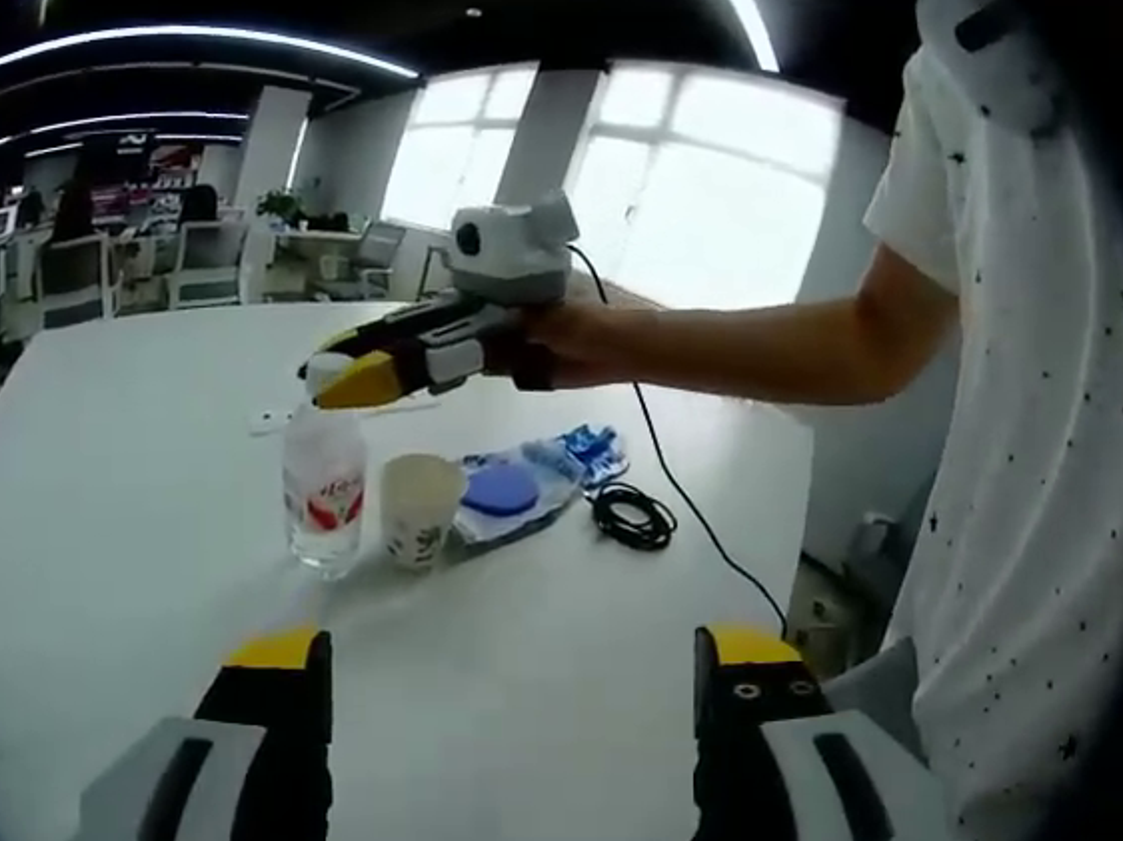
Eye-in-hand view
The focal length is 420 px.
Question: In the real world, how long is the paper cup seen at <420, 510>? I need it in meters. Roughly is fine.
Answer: 0.10 meters

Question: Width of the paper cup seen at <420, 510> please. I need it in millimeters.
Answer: 58 millimeters

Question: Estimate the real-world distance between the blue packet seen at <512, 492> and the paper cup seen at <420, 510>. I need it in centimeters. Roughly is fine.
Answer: 17 centimeters

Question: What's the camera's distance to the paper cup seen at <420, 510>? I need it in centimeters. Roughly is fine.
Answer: 31 centimeters

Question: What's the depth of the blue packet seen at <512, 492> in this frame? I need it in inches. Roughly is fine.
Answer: 18 inches

